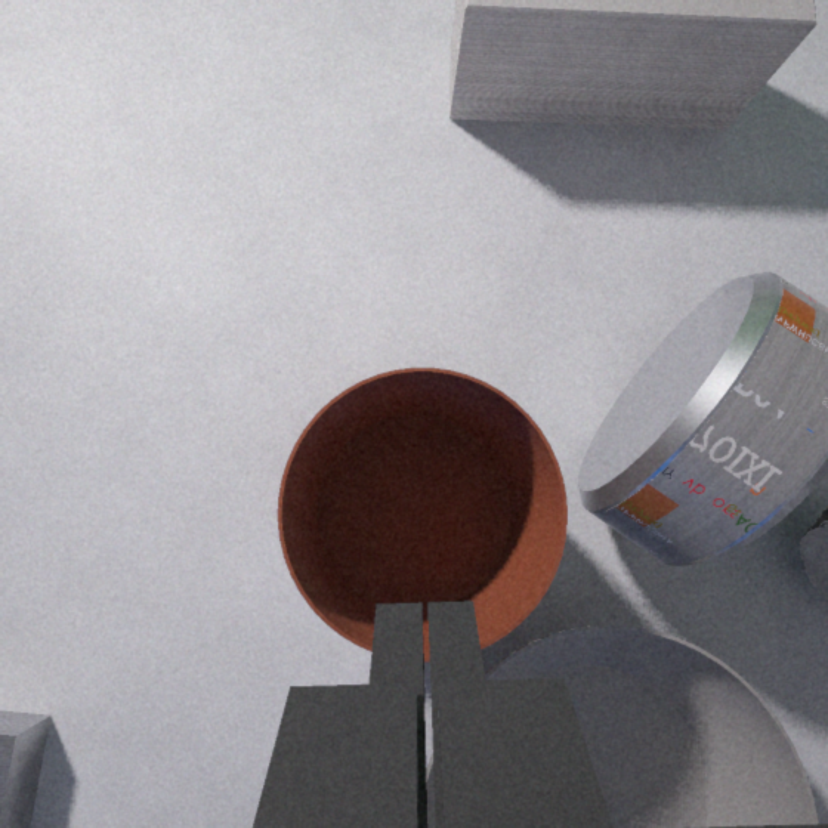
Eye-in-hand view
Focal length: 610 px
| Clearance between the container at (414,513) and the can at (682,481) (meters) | 0.015 meters |
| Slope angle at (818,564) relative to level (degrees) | 90 deg |
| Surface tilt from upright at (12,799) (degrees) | 0 deg |
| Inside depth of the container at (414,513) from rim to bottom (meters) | 0.066 meters |
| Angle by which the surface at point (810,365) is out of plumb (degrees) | 81 deg |
